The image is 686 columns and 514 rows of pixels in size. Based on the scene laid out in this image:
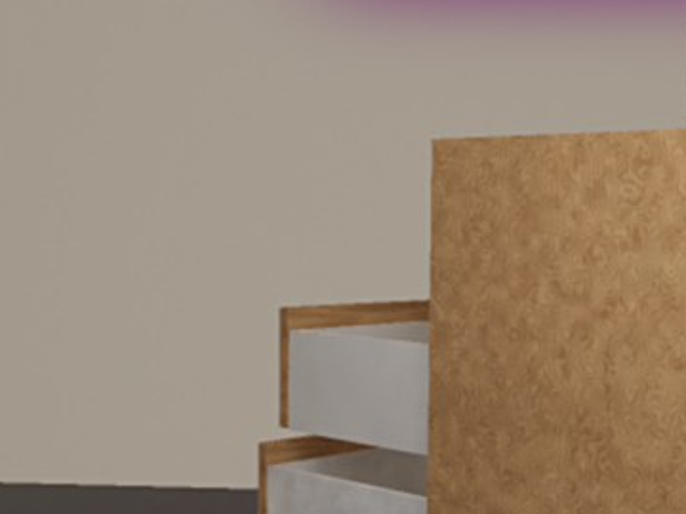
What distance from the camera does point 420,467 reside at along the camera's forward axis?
1.360 m

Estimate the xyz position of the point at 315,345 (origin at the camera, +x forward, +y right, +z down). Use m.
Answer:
(1.181, -0.024, 0.080)

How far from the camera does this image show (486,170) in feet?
3.259

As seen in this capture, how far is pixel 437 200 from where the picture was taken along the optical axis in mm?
1033

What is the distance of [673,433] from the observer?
0.870m

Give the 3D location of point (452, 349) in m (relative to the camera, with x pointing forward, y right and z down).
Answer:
(1.023, 0.086, 0.073)

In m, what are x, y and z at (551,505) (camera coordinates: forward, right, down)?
(0.950, 0.154, 0.184)

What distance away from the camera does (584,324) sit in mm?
926

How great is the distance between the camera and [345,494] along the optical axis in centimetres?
115.4

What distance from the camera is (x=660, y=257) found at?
87.7cm

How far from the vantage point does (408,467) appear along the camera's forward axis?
53.11 inches

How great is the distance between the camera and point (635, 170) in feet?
2.924
